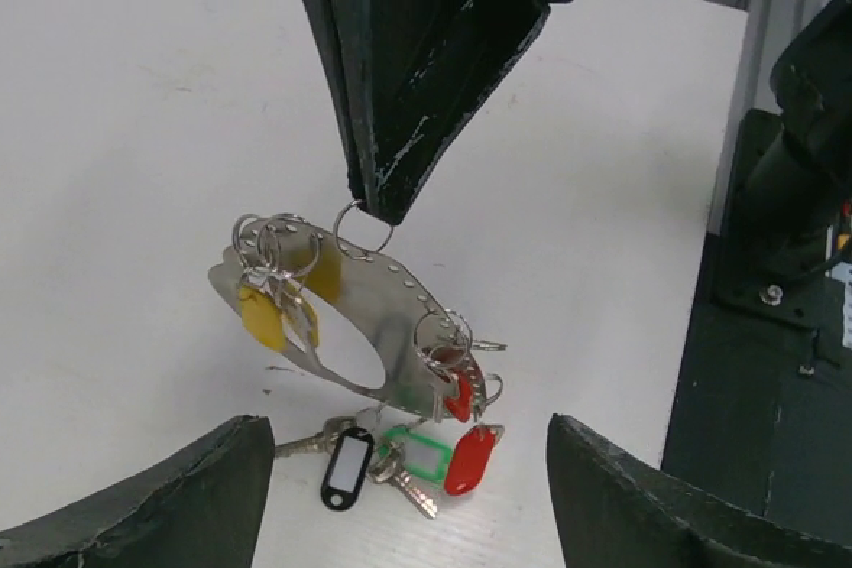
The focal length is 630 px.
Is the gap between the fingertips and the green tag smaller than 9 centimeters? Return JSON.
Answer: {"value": false}
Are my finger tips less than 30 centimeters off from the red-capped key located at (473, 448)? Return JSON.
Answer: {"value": true}
